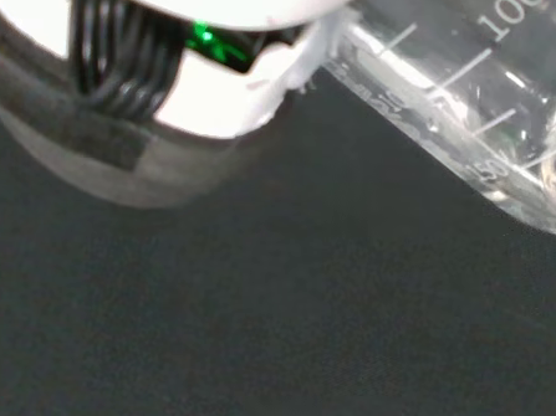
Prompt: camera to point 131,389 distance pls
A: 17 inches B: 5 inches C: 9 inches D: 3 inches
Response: C: 9 inches

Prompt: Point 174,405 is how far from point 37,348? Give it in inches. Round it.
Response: 2 inches.

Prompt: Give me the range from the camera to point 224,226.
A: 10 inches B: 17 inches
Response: A: 10 inches

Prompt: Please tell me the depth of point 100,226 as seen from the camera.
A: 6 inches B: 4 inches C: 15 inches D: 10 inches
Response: D: 10 inches

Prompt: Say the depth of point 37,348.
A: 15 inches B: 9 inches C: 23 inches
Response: B: 9 inches

